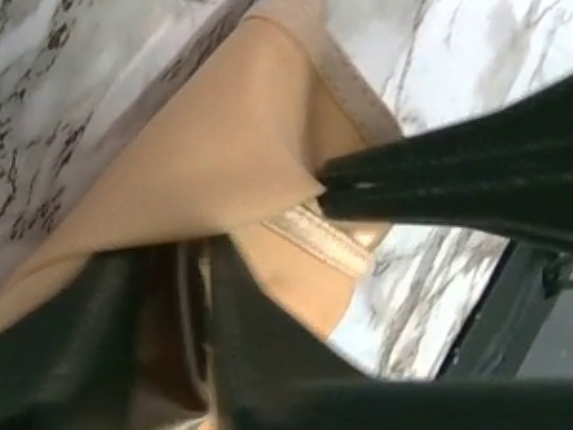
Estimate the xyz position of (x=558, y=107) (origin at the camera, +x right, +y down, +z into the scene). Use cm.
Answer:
(4.0, -1.6, 11.3)

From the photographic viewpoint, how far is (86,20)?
0.412 ft

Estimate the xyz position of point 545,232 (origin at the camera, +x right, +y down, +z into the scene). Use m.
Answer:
(0.038, 0.002, 0.117)

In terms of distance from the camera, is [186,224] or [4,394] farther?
[186,224]

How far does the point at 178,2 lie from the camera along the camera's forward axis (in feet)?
0.466

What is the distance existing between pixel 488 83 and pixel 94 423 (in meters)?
0.243

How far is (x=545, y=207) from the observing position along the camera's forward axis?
0.380 ft

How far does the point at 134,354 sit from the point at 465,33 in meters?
0.182

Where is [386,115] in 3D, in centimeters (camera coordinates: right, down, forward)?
(2.1, -2.1, 15.8)

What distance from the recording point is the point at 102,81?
0.440 ft

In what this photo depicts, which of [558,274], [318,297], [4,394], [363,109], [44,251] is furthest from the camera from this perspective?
[558,274]

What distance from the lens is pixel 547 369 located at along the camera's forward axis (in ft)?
1.949

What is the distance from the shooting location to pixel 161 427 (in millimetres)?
135

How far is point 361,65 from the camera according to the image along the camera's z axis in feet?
0.689

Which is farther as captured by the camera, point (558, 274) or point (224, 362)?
point (558, 274)

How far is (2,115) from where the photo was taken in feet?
0.390

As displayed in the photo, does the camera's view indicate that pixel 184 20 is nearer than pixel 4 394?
No

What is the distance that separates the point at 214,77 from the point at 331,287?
0.212 feet

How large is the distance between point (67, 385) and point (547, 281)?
43.0 cm

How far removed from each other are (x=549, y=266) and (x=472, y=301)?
0.094 meters

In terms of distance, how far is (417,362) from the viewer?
34.7cm

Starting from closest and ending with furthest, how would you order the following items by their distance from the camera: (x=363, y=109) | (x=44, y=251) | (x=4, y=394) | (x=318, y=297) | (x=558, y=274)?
(x=4, y=394) < (x=44, y=251) < (x=363, y=109) < (x=318, y=297) < (x=558, y=274)
